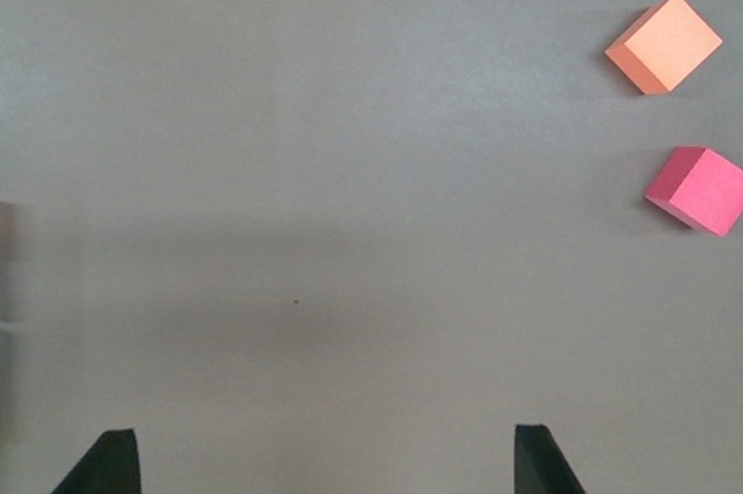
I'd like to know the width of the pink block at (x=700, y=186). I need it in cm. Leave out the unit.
7.6

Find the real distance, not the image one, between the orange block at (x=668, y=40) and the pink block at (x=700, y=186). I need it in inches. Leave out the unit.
5.3

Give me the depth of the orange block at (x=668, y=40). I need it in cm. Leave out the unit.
55.6

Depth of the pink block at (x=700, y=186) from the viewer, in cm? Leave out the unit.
57.2

